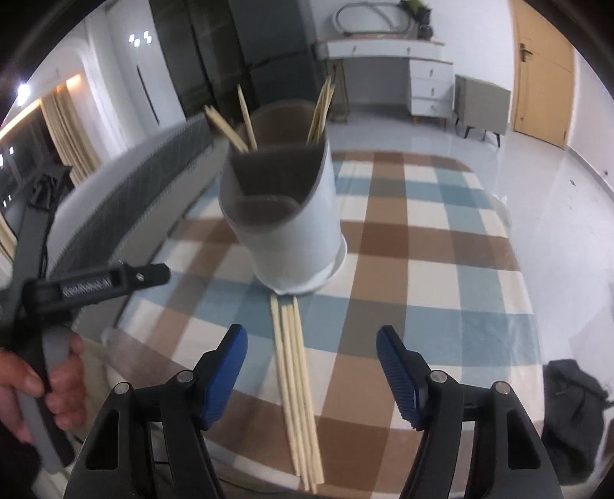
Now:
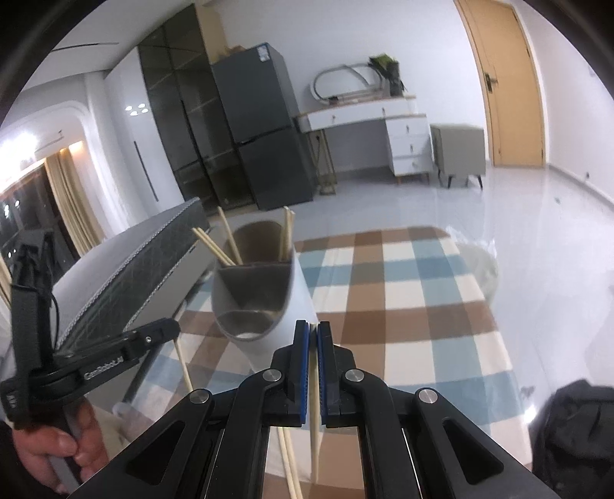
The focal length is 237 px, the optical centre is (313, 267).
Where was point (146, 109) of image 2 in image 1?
[151, 37]
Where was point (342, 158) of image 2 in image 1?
[358, 90]
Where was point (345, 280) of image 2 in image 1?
[363, 192]
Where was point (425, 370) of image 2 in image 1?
[450, 295]
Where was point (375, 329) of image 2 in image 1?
[397, 243]
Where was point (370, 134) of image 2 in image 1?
[391, 71]
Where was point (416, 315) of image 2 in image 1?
[440, 237]
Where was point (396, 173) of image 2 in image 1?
[413, 112]
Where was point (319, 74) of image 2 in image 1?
[343, 7]
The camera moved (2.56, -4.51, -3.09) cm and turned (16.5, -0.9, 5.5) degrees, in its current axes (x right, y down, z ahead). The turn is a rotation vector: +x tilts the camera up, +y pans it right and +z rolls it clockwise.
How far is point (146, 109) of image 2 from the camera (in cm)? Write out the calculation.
In image 1: (151, 37)
Lens distortion: too large to triangulate
Estimated depth ~ 151.9 cm
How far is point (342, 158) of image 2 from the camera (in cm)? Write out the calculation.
In image 1: (358, 90)
Lens distortion: too large to triangulate
Estimated depth ~ 214.1 cm
